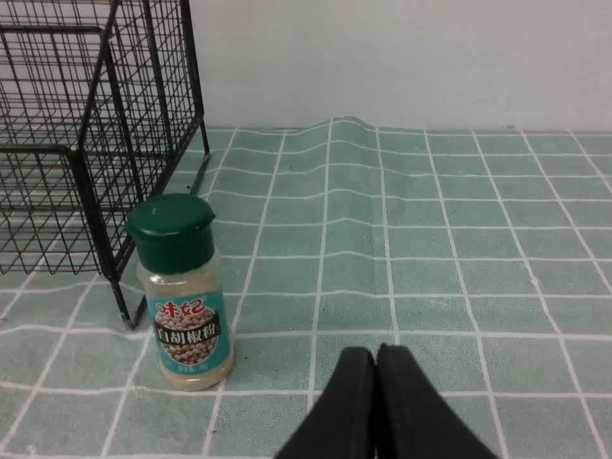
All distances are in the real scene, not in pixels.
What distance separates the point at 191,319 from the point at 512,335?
187 millimetres

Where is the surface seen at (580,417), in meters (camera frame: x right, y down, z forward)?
(0.143, 0.098, 0.291)

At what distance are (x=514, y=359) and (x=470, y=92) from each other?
1.002ft

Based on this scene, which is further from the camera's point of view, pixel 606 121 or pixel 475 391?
pixel 606 121

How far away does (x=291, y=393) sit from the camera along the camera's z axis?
310 millimetres

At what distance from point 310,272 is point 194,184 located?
14.7cm

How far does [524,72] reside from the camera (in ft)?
1.735

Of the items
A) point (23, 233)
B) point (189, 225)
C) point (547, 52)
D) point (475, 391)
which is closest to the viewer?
point (189, 225)

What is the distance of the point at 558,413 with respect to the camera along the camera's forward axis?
0.293 m

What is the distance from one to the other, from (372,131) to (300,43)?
0.340ft

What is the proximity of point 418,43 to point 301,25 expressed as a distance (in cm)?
10.6

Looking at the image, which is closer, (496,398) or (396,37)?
(496,398)

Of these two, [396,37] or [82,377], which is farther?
[396,37]

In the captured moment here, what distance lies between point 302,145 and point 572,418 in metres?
0.337

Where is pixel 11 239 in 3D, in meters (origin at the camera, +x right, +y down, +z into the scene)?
(-0.204, 0.007, 0.425)

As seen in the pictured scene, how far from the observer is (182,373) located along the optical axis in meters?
0.307

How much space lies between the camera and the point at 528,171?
49.1 centimetres

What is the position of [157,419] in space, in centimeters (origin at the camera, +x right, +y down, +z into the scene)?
(-7.5, 9.7, 30.1)

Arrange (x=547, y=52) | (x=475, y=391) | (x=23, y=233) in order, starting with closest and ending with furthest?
(x=475, y=391)
(x=23, y=233)
(x=547, y=52)

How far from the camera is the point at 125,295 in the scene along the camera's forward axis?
375 millimetres

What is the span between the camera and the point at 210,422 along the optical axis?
0.298 meters

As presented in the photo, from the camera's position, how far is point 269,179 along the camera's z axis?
492 millimetres

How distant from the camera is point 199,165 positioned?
50.9 centimetres
